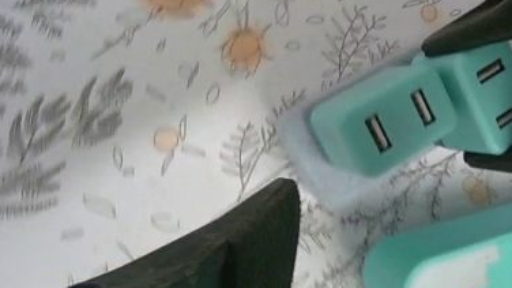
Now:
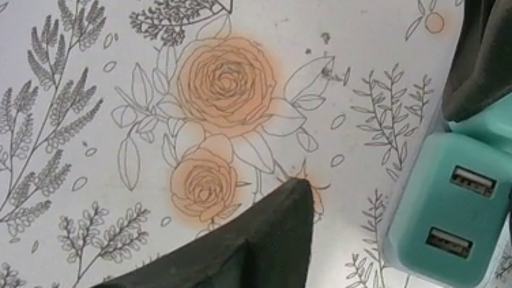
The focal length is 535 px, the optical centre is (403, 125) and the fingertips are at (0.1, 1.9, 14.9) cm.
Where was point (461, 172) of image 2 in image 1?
[418, 95]
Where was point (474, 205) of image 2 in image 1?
[412, 123]
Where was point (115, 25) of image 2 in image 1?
out of view
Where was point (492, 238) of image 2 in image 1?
[407, 153]
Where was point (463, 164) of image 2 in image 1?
[424, 90]
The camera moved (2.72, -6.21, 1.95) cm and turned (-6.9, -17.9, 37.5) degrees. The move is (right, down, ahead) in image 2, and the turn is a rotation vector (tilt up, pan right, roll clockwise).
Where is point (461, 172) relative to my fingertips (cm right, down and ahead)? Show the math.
Match in image 1: (418, 95)
Lens distortion: small
Without the rotation = (418, 95) rotated by (6.9, 17.9, -37.5) degrees = (537, -28)
Disparity in y = -28 - 172 = -200 px
Pixels from centre = -28 - 125 = -153 px
Depth = (focal length · move down - pixels from centre · move ahead) / disparity = (535 · (-6.21) - (-153) · 1.95) / (-200) = (-3322.35 - (-298.35)) / (-200) = -3024 / (-200) = 15.1 cm
Right of the camera = (x - centre x) · depth / focal length = (461 - 403) · 15.1 / 535 = 1.6 cm
Down from the camera = (y - centre y) · depth / focal length = (172 - 125) · 15.1 / 535 = 1.3 cm
Offset = (right, down, depth) - fingertips = (1.6, 1.3, 15.1) - (0.1, 1.9, 14.9) = (1.5, -0.6, 0.2) cm
Between the fingers? maybe
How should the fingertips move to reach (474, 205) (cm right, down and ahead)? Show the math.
Match in image 1: (412, 123)
Lens distortion: small
Without the rotation = (412, 123) rotated by (6.9, 17.9, -37.5) degrees = (549, 0)
Disparity in y = 0 - 205 = -205 px
Pixels from centre = 0 - 125 = -125 px
Depth = (focal length · move down - pixels from centre · move ahead) / disparity = (535 · (-6.21) - (-125) · 1.95) / (-205) = (-3322.35 - (-243.75)) / (-205) = -3078.6 / (-205) = 15.0 cm
Right of the camera = (x - centre x) · depth / focal length = (474 - 403) · 15.0 / 535 = 2.0 cm
Down from the camera = (y - centre y) · depth / focal length = (205 - 125) · 15.0 / 535 = 2.2 cm
Offset = (right, down, depth) - fingertips = (2.0, 2.2, 15.0) - (0.1, 1.9, 14.9) = (1.9, 0.3, 0.1) cm
Between the fingers? yes
